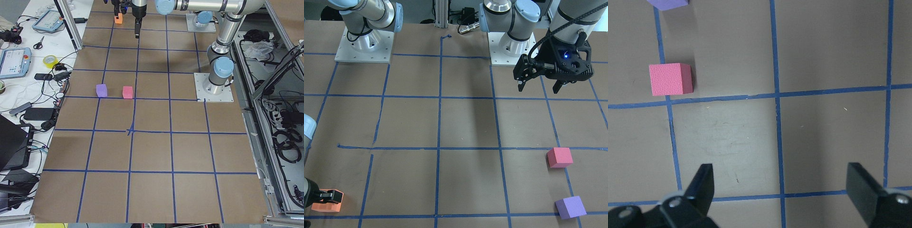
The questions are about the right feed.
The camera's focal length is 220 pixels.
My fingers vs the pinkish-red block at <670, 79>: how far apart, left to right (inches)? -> The left-right offset of the pinkish-red block at <670, 79> with respect to the end effector is 7.7 in to the left.
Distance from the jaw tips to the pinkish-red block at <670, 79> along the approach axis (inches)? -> The fingertips would draw level with the pinkish-red block at <670, 79> after a forward move of 10.7 in.
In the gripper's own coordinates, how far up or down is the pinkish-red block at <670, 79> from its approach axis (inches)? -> Relative to where the jaws point in the wrist view, the pinkish-red block at <670, 79> is 1.8 in up.
